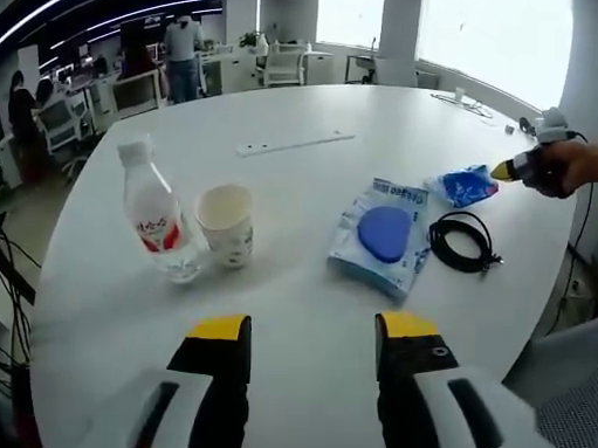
Measure the surface at (295, 35) to the surface at (497, 247), straight line.
Options: 5.82 m | 3.37 m
5.82 m
Measure the surface at (266, 255) to the surface at (150, 349), straight line.
Options: 0.18 m | 0.02 m | 0.05 m | 0.09 m
0.18 m
Measure the surface at (213, 25) to the surface at (300, 297), straight line.
Options: 6.53 m | 23.35 m | 12.35 m | 44.16 m
6.53 m
Nearer to camera: the surface at (351, 238), or the surface at (295, 35)?
Options: the surface at (295, 35) | the surface at (351, 238)
the surface at (351, 238)
What's the distance from my viewpoint to the surface at (300, 297)?
Options: 0.13 m | 0.26 m
0.26 m
Please tell me the depth of the surface at (497, 247) as seen from the camera.
Options: 0.54 m | 0.31 m
0.31 m
Depth estimate for the surface at (150, 349), please.
Options: 0.20 m | 0.12 m
0.20 m
